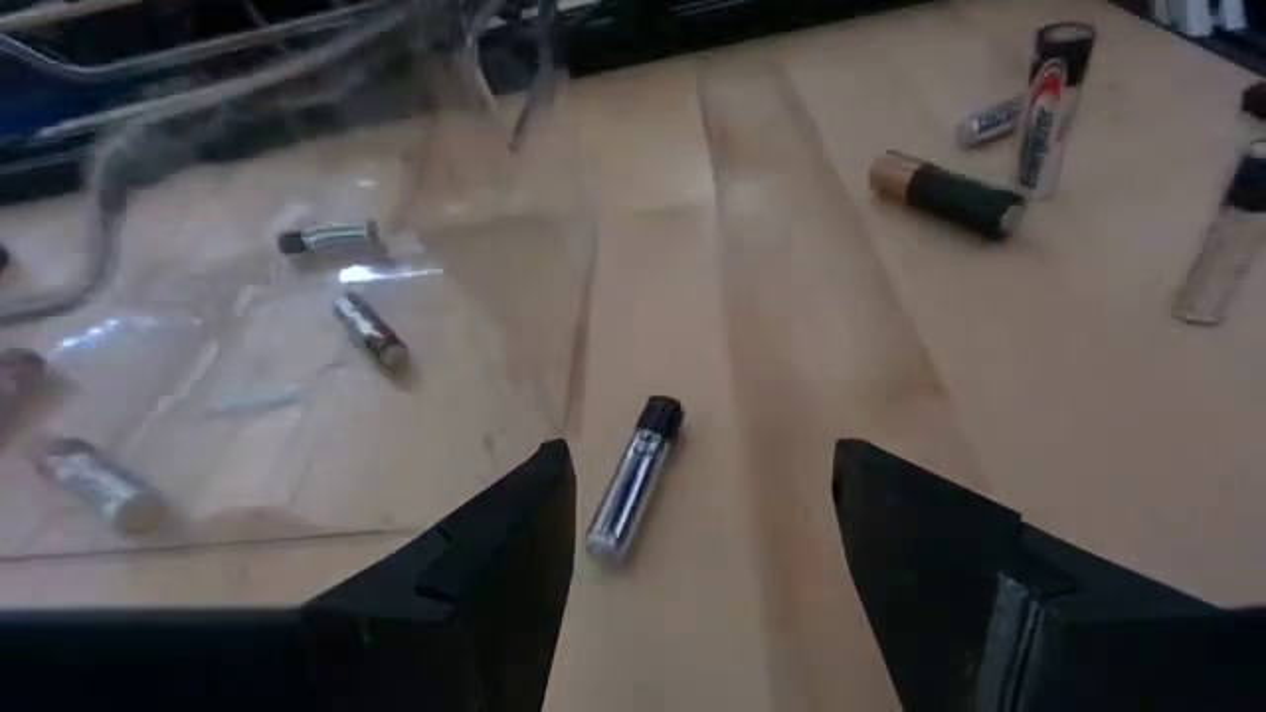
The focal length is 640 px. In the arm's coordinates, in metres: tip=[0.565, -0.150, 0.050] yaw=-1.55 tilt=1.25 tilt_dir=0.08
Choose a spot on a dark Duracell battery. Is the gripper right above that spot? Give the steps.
Dark Duracell battery: pixel (952, 196)
Where the gripper would land: (718, 590)
Gap right in the picture ≈ 0.086 m
Gap up in the picture ≈ 0.113 m
Picture right, in the arm's axes = (cos(yaw), sin(yaw)) = (cos(-1.55), sin(-1.55)) = (0.021, -1.000)
Picture up, in the arm's axes = (-sin(yaw), cos(yaw)) = (1.000, 0.021)
Move = gap right × picture right + gap up × picture up = 0.086 × (0.021, -1.000) + 0.113 × (1.000, 0.021) = (0.115, -0.084) m
Goal = tip + move = (0.565, -0.150) + (0.115, -0.084) = (0.680, -0.234) m
Distance to move = √(0.115² + (-0.084)²) = 0.142 m
Lined up (within 0.02 m)? 0.142 ≥ 0.02, so no
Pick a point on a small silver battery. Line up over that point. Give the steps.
Small silver battery: pixel (618, 517)
Where the gripper would land: (718, 590)
Gap right in the picture ≈ -0.020 m
Gap up in the picture ≈ 0.015 m
Picture right, in the arm's axes = (cos(yaw), sin(yaw)) = (cos(-1.55), sin(-1.55)) = (0.021, -1.000)
Picture up, in the arm's axes = (-sin(yaw), cos(yaw)) = (1.000, 0.021)
Move = gap right × picture right + gap up × picture up = -0.020 × (0.021, -1.000) + 0.015 × (1.000, 0.021) = (0.015, 0.020) m
Goal = tip + move = (0.565, -0.150) + (0.015, 0.020) = (0.580, -0.130) m
Distance to move = √(0.015² + 0.020²) = 0.025 m
Lined up to begin with (within 0.02 m)? 0.025 ≥ 0.02, so no
